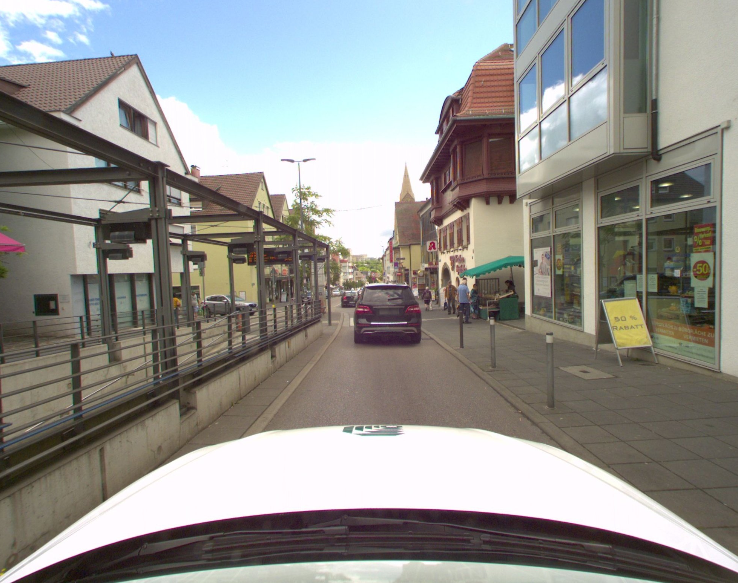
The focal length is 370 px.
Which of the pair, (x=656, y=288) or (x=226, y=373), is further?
(x=656, y=288)

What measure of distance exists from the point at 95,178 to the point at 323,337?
27.5 feet

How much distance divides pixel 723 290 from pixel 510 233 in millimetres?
12650

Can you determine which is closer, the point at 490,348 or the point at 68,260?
the point at 490,348

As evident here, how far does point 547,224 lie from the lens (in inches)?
392

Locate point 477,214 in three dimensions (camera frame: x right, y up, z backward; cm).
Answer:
(513, 356, -1720)

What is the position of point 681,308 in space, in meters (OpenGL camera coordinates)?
(5.57, -0.31, -6.55)

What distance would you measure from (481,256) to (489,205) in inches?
92.7

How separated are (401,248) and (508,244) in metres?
37.9

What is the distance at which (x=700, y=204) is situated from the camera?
5331 mm

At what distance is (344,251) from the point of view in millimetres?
18424

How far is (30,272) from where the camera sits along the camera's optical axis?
1434cm

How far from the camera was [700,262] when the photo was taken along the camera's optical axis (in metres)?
5.41

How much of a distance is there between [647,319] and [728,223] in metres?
2.20

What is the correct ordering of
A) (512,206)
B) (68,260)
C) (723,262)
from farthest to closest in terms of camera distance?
(512,206) → (68,260) → (723,262)

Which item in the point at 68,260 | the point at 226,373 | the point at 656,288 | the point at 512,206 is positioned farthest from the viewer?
the point at 512,206

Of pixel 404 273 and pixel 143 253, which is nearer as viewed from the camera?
pixel 143 253

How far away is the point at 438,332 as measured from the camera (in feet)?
41.3

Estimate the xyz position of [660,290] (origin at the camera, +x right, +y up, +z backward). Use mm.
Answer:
(5010, 11, -6306)

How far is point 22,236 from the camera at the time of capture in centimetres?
1426

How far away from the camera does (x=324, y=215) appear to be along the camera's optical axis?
68.7 ft

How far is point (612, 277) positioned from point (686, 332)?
32750mm

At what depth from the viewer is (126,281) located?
17543 mm
